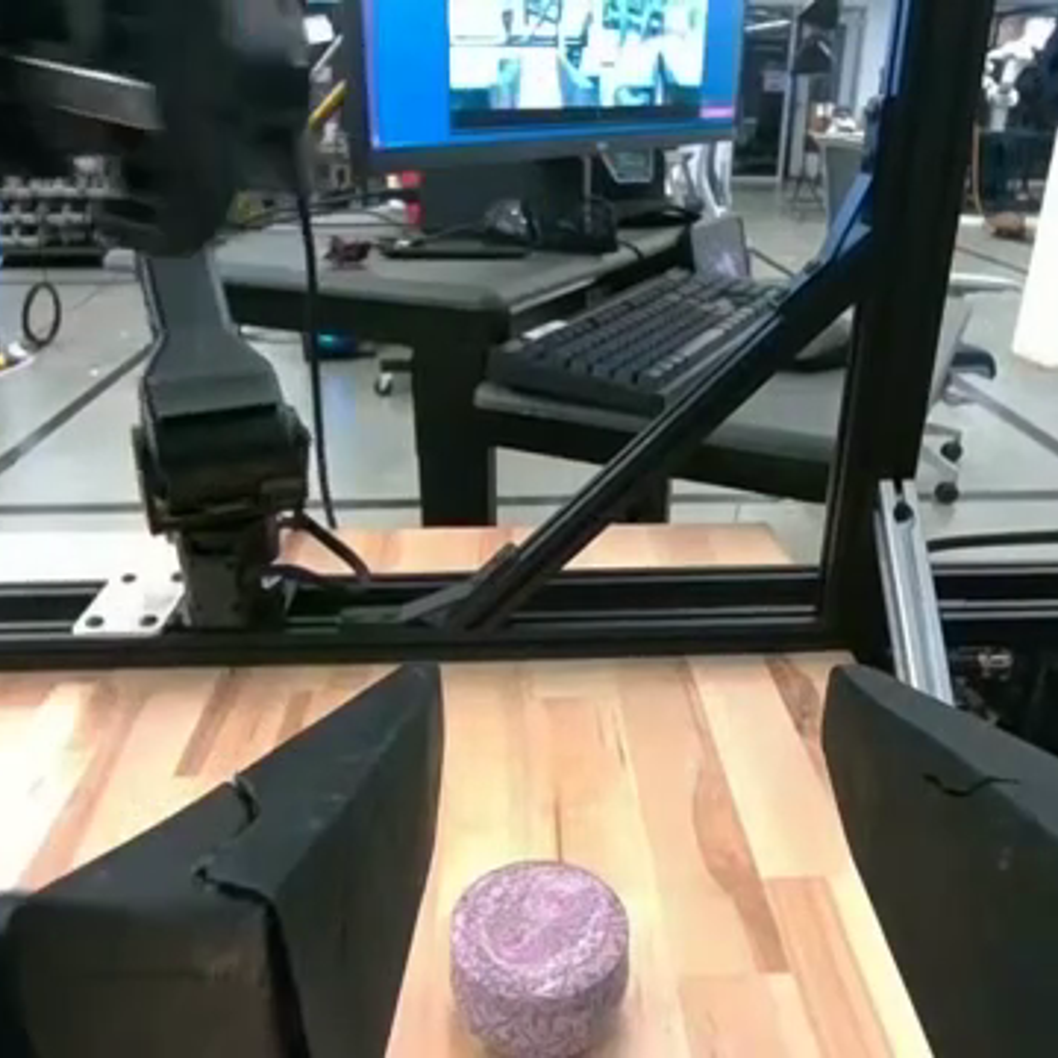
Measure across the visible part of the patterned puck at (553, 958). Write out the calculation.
Real size ≈ 5.8 cm
Opposite edges: (451, 958), (627, 958)
Apparent size = 627 - 451 = 176 px
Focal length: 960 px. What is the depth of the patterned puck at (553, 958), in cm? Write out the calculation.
Depth = focal length × real size / apparent size = 960 × 5.8 / 176 = 31.6 cm
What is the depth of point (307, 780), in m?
0.07
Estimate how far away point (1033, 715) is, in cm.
56.4
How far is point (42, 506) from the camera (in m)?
2.78
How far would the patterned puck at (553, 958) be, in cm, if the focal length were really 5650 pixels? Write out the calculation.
Depth = focal length × real size / apparent size = 5650 × 5.8 / 176 = 186.2 cm
